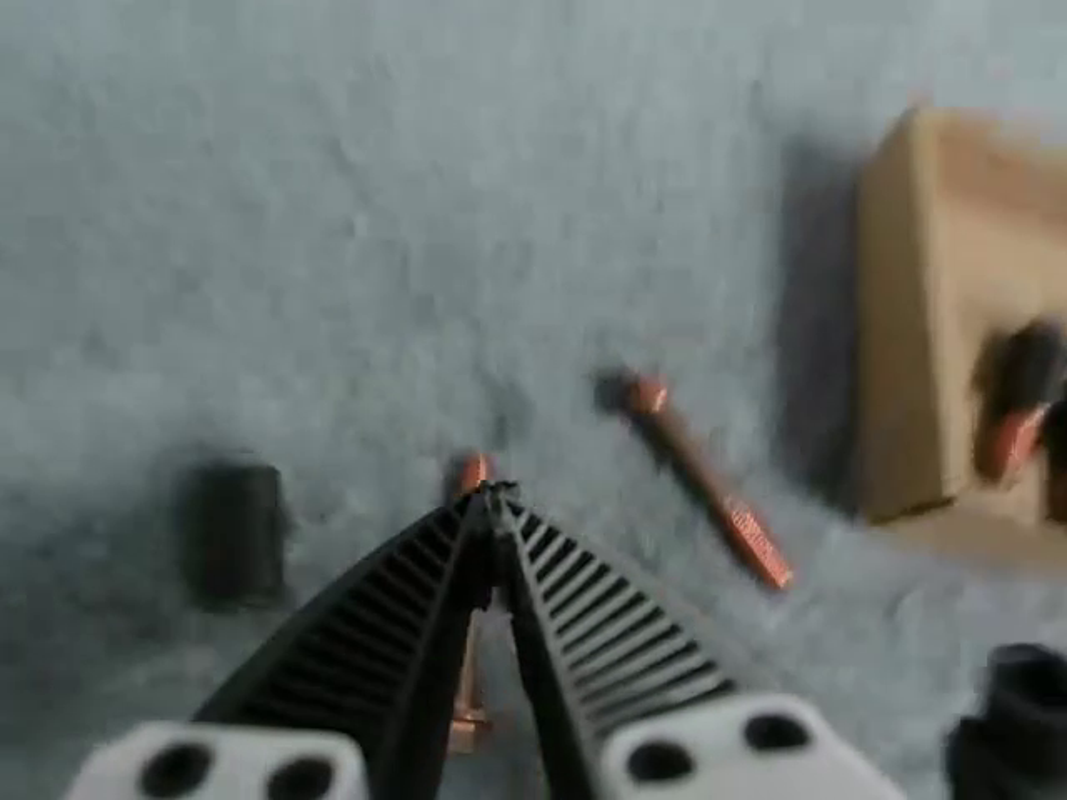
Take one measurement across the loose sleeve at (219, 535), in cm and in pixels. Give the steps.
Physical span ≈ 2.8 cm
Edges: (177, 535), (285, 535)
Span in pixels = 285 - 177 = 108 px
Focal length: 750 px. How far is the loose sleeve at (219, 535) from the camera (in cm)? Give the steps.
Depth = focal length · physical span / span in pixels = 750 · 2.8 / 108 = 19.4 cm
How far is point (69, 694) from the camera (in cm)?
16.7
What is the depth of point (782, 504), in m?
0.227
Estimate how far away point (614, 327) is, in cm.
24.1
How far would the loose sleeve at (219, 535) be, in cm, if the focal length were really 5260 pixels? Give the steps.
Depth = focal length · physical span / span in pixels = 5260 · 2.8 / 108 = 136.4 cm
